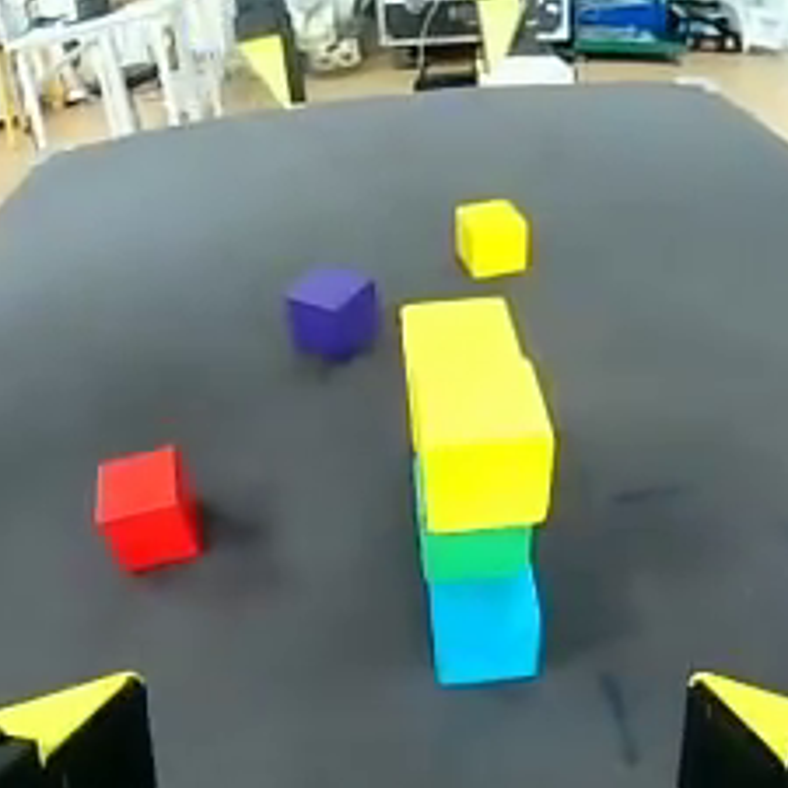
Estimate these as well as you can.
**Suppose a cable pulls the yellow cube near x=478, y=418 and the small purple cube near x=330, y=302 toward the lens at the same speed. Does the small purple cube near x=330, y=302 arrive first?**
no

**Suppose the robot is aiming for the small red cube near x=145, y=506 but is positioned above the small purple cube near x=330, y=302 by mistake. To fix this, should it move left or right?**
left

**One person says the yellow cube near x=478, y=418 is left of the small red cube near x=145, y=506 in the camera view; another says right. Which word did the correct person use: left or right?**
right

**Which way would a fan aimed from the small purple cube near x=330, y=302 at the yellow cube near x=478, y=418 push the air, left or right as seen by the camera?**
right

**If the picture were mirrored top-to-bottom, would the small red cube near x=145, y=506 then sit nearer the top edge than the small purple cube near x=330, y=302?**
yes

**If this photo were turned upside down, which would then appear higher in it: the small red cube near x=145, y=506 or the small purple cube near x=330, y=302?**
the small red cube

